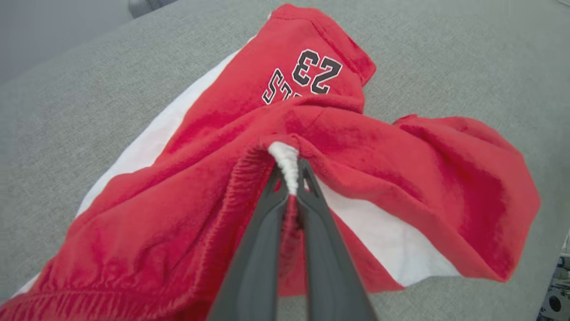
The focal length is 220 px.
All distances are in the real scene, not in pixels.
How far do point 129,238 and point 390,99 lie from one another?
219 millimetres

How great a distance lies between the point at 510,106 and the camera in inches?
8.55

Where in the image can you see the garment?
[222, 214]

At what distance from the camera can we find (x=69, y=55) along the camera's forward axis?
207 mm

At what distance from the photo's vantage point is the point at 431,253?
5.42 inches

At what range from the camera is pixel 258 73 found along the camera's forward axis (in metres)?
0.17

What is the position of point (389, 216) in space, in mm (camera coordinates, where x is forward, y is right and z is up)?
(139, 67, -41)

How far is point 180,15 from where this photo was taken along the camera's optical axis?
0.771ft

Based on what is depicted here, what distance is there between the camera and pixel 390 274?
0.14m

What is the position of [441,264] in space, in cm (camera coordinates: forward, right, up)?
(13.7, 10.2, -7.2)

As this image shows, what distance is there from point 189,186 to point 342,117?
0.10m

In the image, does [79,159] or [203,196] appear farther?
[79,159]

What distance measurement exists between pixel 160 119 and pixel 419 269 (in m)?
0.20

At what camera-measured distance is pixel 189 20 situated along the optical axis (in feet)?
0.75

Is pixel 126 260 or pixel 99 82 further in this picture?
pixel 99 82

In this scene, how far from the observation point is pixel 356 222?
13.5 cm

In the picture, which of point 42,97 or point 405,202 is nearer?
point 405,202

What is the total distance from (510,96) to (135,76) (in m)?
0.38
